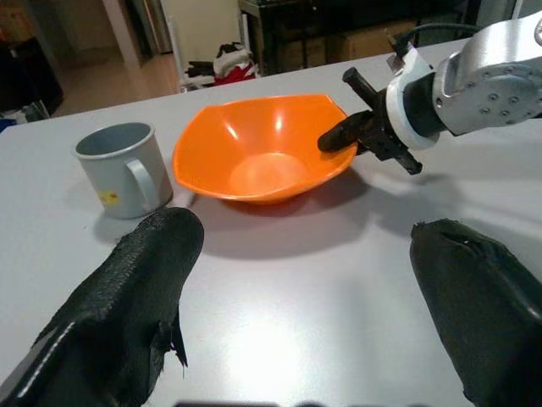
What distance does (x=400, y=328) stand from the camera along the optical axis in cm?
23.4

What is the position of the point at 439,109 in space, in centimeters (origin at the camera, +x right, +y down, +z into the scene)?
(12.0, -7.0, 25.4)

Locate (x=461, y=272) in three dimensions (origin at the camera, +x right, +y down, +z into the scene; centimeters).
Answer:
(4.1, 1.5, 7.6)

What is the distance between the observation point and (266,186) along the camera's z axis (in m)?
0.382

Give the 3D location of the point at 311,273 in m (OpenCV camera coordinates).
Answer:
(0.029, 0.056, 0.285)

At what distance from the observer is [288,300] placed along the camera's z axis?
26.6 centimetres

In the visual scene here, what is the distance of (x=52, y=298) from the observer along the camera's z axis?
296 mm

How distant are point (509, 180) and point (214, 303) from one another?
1.022 feet

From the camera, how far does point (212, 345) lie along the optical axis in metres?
0.243

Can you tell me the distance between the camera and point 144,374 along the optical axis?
69 mm

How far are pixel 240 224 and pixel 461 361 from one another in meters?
0.277

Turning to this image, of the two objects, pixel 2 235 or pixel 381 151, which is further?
pixel 2 235

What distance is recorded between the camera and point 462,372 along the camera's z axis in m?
0.078

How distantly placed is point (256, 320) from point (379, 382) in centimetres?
9.3

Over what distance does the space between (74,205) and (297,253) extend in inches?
10.99

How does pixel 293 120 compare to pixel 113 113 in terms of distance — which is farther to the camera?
pixel 113 113

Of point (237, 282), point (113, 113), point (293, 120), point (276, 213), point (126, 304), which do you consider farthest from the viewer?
point (113, 113)

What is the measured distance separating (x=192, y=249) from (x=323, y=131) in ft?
1.079

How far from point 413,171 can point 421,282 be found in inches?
10.28

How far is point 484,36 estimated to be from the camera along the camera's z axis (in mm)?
228

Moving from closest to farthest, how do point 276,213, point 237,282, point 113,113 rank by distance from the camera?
point 237,282 → point 276,213 → point 113,113

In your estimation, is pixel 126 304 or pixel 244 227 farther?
pixel 244 227

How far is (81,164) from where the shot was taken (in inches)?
13.18
